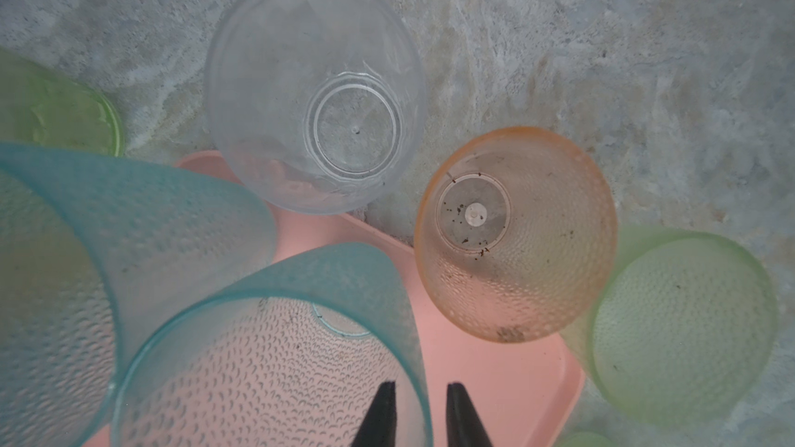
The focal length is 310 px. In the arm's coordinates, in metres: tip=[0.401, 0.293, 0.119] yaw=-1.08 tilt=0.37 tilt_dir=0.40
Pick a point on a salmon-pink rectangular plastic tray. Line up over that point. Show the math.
Salmon-pink rectangular plastic tray: pixel (524, 381)
Spot straight below the gripper: (418, 400)
Offset right in the image ≈ 0.071 m
Offset up in the image ≈ -0.057 m, ignoring height (the point only appears above the landing spot because of the viewpoint)
Image right, in the arm's axes = (cos(yaw), sin(yaw)) = (cos(-1.08), sin(-1.08)) = (0.471, -0.882)
Image up, in the arm's axes = (-sin(yaw), cos(yaw)) = (0.882, 0.471)
Move = offset right × image right + offset up × image up = 0.071 × (0.471, -0.882) + (-0.057) × (0.882, 0.471) = (-0.017, -0.089) m
New position = tip + move = (0.401, 0.293) + (-0.017, -0.089) = (0.384, 0.204) m
Distance to move = √((-0.017)² + (-0.089)²) = 0.091 m
Already lined up (within 0.02 m)? 0.091 ≥ 0.02, so no
